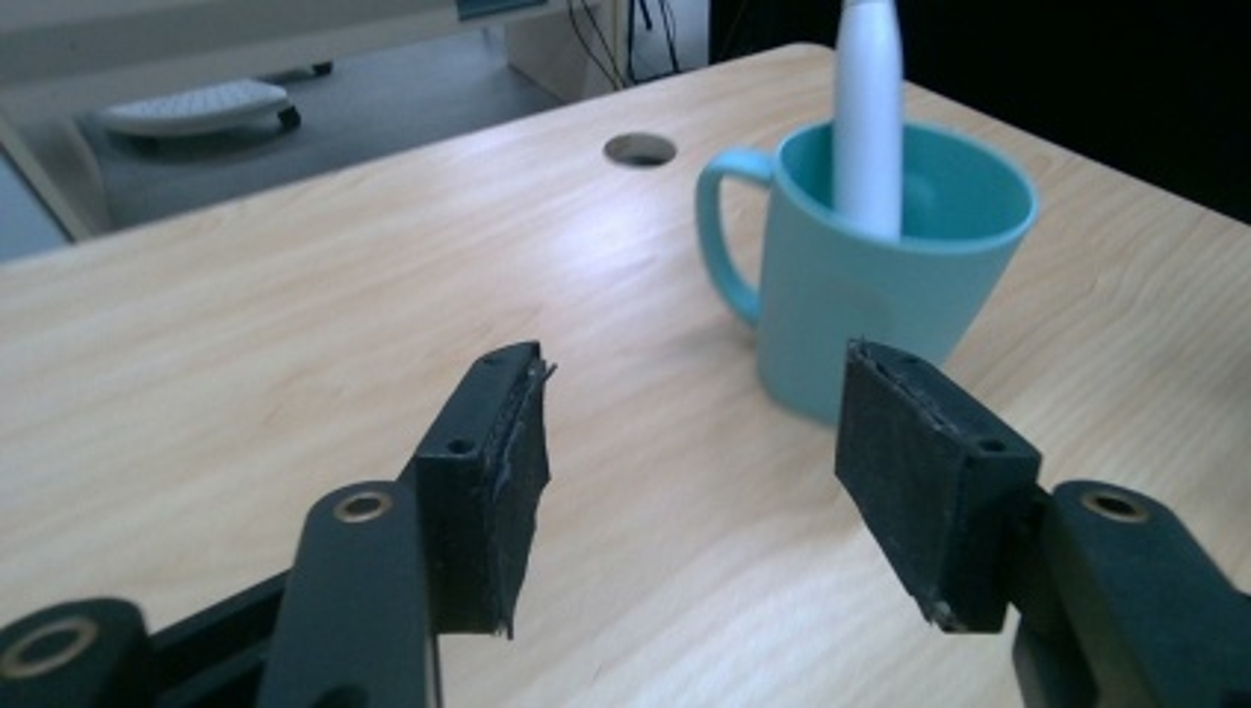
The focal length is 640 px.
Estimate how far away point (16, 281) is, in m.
0.33
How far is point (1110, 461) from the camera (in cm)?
25.7
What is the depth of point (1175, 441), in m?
0.27
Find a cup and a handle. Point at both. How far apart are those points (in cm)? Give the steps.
Cup: pixel (854, 287), depth ≈ 21.9 cm
Handle: pixel (742, 163), depth ≈ 24.2 cm
Difference in the image plane ≈ 6.0 cm
Depth difference = 24.2 − 21.9 = 2.3 cm
Total distance = √(difference in the image plane² + depth difference²) = √(6.0² + 2.3²) = 6.4 cm
